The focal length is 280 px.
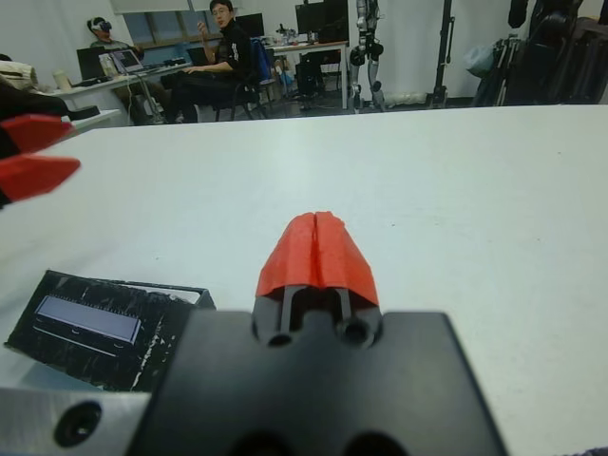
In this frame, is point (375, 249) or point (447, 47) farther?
point (447, 47)

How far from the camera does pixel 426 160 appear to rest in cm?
39.7

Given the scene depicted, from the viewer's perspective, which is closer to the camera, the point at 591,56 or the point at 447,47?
the point at 591,56

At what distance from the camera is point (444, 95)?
98.04 inches

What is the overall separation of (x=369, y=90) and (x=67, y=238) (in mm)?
2961

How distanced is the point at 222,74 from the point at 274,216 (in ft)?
8.705

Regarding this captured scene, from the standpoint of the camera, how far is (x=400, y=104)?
2893 millimetres

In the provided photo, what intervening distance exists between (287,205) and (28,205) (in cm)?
41.6

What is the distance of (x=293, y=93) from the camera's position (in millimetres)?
3464

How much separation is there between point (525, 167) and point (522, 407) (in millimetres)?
318

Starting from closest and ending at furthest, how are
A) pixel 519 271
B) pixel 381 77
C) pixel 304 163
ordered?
1. pixel 519 271
2. pixel 304 163
3. pixel 381 77

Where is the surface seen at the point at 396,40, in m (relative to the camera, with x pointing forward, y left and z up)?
(2.618, -0.775, 1.910)

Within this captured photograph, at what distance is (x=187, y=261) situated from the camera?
25.8 cm

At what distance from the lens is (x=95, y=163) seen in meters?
0.557

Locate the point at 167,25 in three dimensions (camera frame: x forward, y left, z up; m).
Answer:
(3.401, 1.770, 2.688)

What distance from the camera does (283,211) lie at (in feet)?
1.041

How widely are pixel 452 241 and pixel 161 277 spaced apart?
248 mm

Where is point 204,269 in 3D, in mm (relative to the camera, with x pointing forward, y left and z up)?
(246, 94, -20)

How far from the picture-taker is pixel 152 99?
272.5 centimetres

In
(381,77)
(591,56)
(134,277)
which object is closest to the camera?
(134,277)

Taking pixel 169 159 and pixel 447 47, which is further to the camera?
pixel 447 47

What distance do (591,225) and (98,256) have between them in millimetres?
452

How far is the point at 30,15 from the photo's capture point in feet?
7.279
